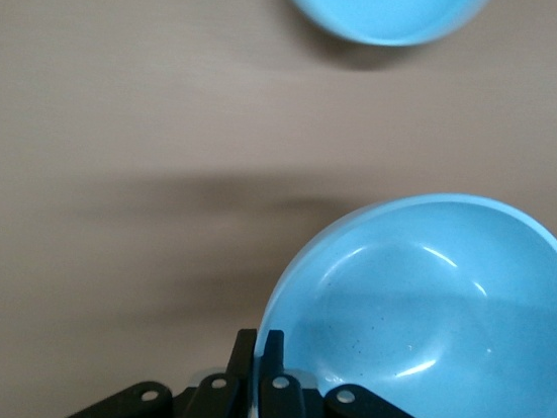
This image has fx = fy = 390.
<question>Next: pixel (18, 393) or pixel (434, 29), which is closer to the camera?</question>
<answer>pixel (434, 29)</answer>
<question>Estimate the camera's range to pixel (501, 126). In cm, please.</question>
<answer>29.1 cm</answer>
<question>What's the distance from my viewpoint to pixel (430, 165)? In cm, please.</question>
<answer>29.1 cm</answer>
